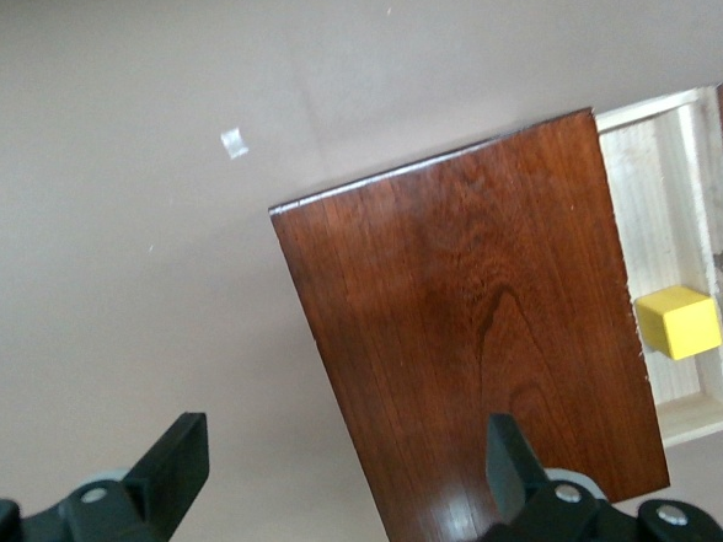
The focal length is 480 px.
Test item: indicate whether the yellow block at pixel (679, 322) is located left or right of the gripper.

Right

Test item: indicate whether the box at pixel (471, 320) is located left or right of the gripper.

Right

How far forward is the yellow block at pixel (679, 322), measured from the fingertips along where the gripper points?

268 mm

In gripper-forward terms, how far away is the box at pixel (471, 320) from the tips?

220 mm

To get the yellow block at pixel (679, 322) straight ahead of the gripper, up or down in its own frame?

Down

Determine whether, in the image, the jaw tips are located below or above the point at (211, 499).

Above

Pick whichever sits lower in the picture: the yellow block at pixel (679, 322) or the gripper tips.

The gripper tips

